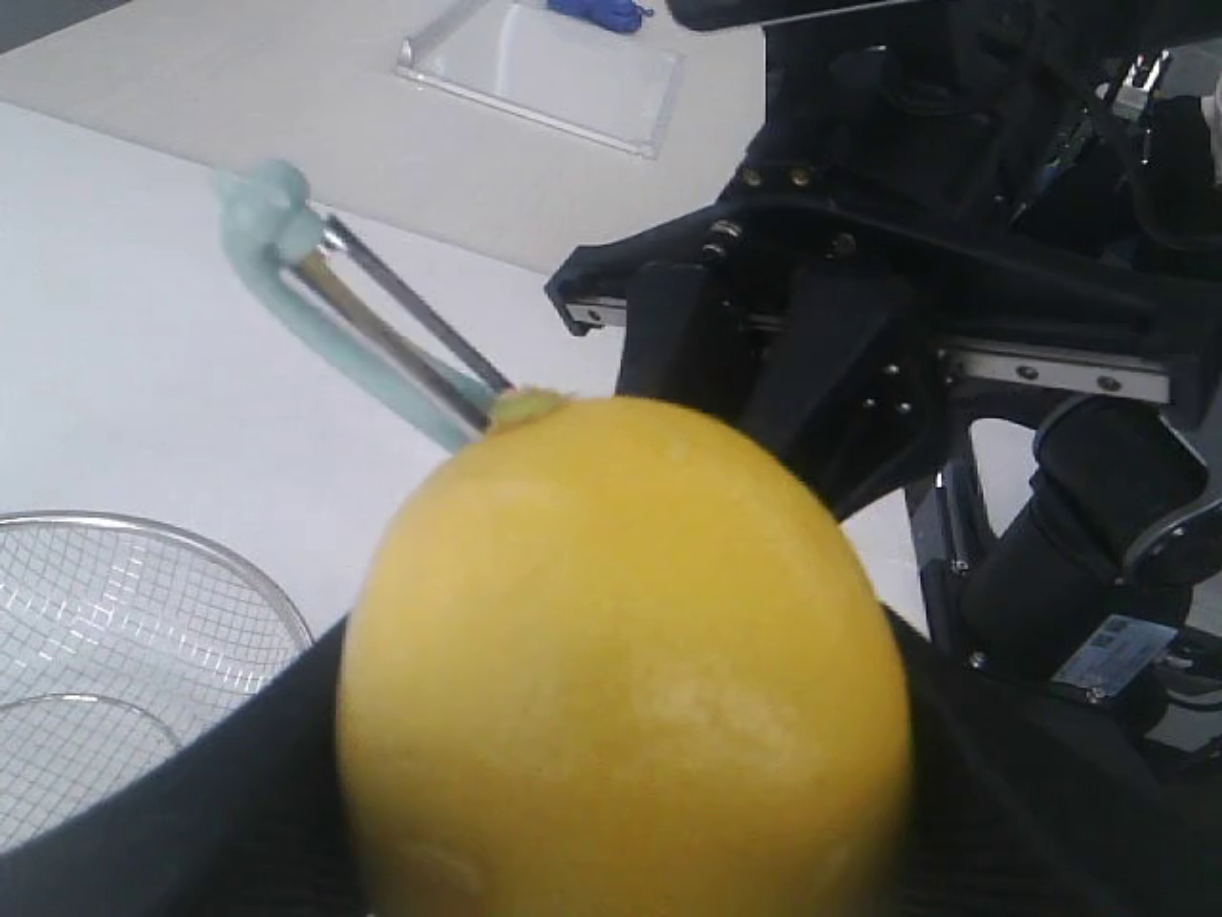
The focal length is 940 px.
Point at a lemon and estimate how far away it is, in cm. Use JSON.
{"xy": [625, 705], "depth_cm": 7.4}
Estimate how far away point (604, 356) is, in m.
0.679
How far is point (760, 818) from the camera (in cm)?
7.4
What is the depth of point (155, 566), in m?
0.370
